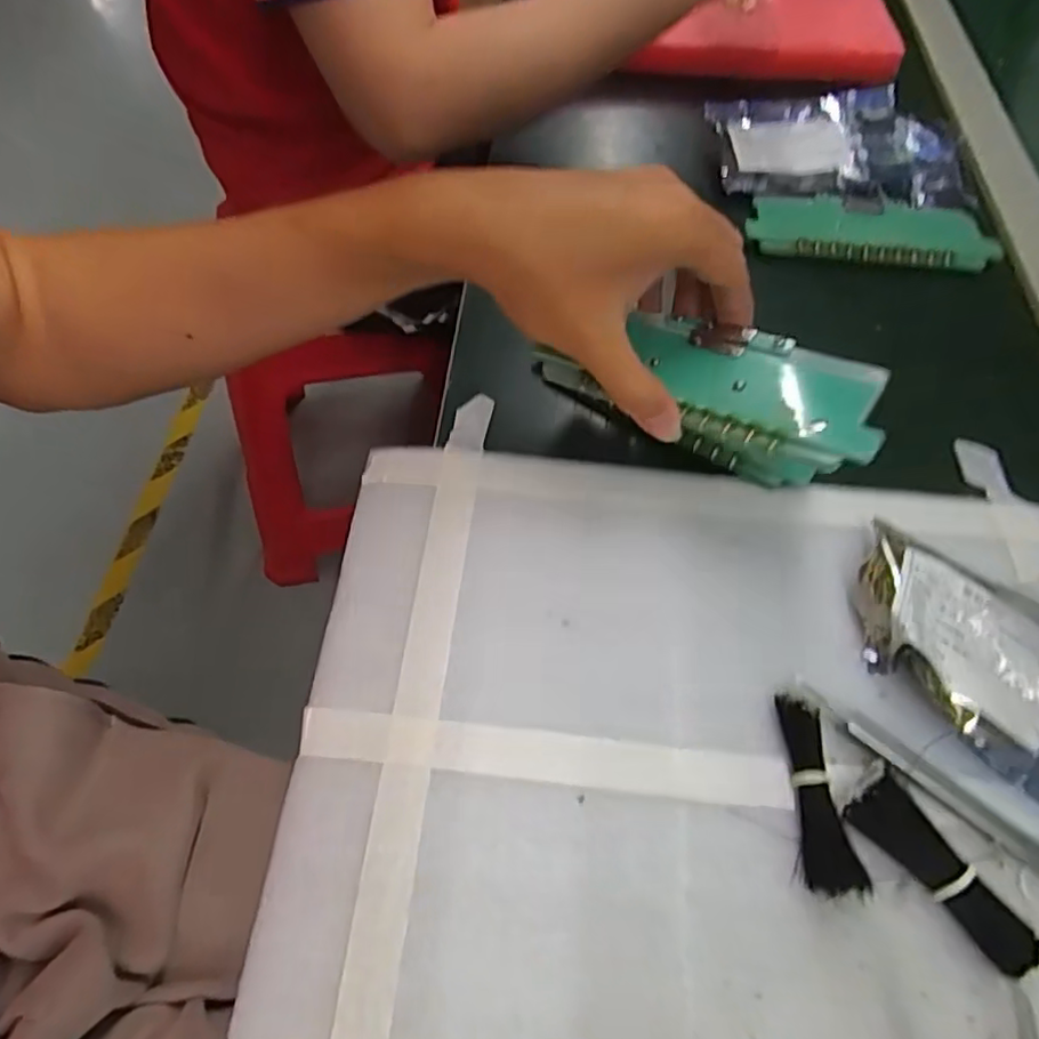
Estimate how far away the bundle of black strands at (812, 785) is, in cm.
26.6
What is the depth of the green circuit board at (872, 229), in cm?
45.8
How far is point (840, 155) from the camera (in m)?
0.47
